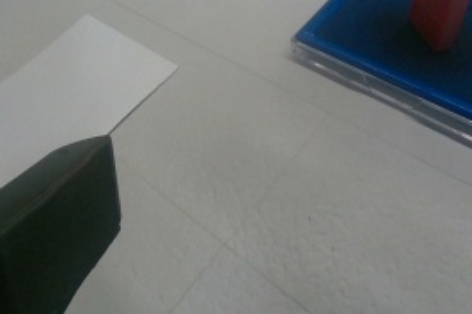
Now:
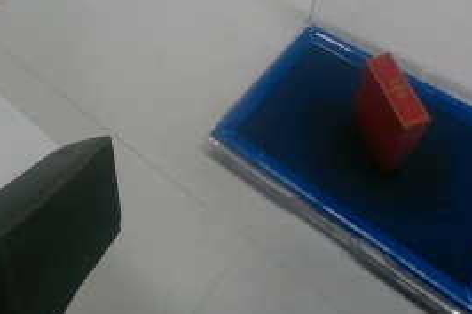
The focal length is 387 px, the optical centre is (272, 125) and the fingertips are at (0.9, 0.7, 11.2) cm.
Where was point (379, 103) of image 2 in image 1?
out of view
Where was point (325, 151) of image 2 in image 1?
[387, 41]
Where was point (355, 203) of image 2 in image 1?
[415, 72]
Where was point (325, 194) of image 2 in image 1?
[390, 68]
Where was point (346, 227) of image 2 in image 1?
[410, 89]
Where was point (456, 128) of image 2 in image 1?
out of view
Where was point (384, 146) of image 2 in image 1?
[436, 24]
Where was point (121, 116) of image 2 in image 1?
[216, 38]
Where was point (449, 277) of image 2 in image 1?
out of view
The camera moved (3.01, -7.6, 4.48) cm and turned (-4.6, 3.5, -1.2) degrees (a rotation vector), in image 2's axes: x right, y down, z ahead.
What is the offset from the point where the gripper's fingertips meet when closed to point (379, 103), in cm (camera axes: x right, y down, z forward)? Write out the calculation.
Match in image 1: out of view, so can't triangulate
Depth by eye ≈ 14.7 cm
Right of the camera = (x - centre x) · depth / focal length = (379 - 272) · 14.7 / 387 = 4.1 cm
Down from the camera = (y - centre y) · depth / focal length = (103 - 125) · 14.7 / 387 = -0.8 cm
From the fingertips = (right, down, depth) - fingertips = (4.1, -0.8, 14.7) - (0.9, 0.7, 11.2) = (3.2, -1.5, 3.5) cm
Between the fingers? no
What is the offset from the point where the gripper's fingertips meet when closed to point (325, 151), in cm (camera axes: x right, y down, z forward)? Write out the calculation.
Match in image 1: (387, 41)
Lens distortion: small
Corrected for the turn = (387, 41) rotated by (4.6, -3.5, 1.2) degrees = (366, 12)
Disparity in y = 12 - 151 = -139 px
Pixels from centre = 12 - 125 = -113 px
Depth = (focal length · move down - pixels from centre · move ahead) / disparity = (387 · (-7.6) - (-113) · 4.48) / (-139) = (-2941.2 - (-506.24)) / (-139) = -2434.96 / (-139) = 17.5 cm
Right of the camera = (x - centre x) · depth / focal length = (325 - 272) · 17.5 / 387 = 2.4 cm
Down from the camera = (y - centre y) · depth / focal length = (151 - 125) · 17.5 / 387 = 1.2 cm
From the fingertips = (right, down, depth) - fingertips = (2.4, 1.2, 17.5) - (0.9, 0.7, 11.2) = (1.5, 0.5, 6.3) cm
Between the fingers? no
